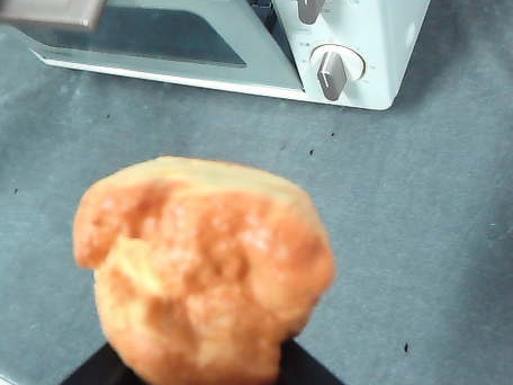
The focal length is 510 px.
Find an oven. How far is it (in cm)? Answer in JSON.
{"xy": [390, 11], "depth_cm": 29.4}
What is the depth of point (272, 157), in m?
0.424
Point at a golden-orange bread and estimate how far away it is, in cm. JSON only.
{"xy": [206, 270], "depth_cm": 8.5}
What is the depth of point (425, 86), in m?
0.395
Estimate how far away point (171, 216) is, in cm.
8.7
